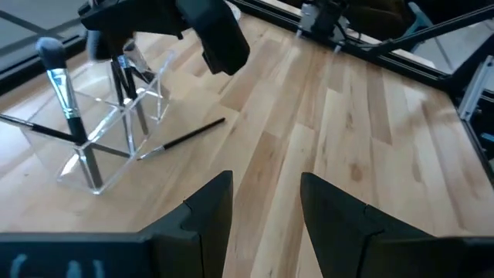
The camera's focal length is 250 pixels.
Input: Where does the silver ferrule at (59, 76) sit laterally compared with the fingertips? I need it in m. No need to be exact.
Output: Left: 0.17 metres
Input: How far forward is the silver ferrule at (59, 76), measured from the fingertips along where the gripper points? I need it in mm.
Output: 111 millimetres
